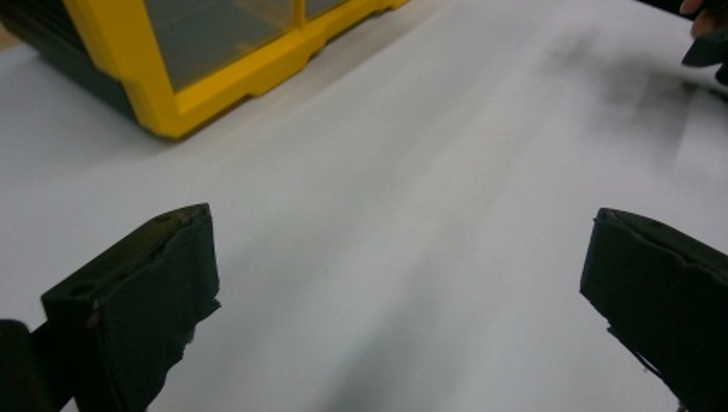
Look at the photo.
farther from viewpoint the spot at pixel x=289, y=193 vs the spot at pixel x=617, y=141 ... The spot at pixel x=617, y=141.
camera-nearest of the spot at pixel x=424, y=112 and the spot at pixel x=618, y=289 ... The spot at pixel x=618, y=289.
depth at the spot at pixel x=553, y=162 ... 26.7 centimetres.
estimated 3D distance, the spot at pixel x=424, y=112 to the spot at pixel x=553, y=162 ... 10.0 centimetres.
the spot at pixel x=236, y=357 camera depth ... 16.2 centimetres.
